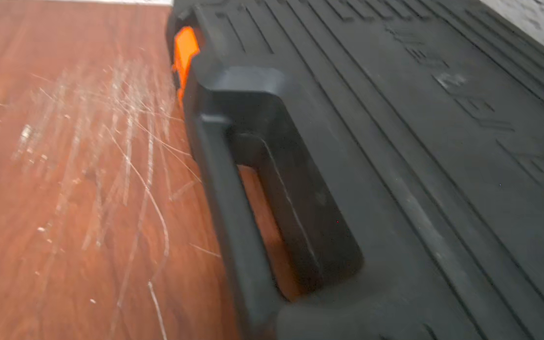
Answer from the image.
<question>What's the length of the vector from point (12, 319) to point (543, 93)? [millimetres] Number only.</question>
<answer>332</answer>
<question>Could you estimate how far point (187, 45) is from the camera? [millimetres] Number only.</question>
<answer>220</answer>
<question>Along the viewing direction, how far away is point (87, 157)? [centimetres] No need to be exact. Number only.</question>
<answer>22</answer>
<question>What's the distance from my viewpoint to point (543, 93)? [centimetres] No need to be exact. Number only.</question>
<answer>24</answer>
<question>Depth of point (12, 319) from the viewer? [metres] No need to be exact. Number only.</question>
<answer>0.15</answer>
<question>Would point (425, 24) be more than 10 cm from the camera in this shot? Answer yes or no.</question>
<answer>Yes.</answer>
